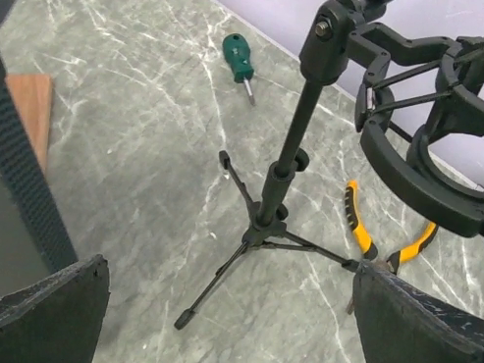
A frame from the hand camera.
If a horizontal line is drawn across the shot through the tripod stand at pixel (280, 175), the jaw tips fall below it.
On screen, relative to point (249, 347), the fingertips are higher.
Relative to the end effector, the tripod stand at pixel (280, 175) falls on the right.
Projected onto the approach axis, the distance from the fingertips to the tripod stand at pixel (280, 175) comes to 13.7 cm.
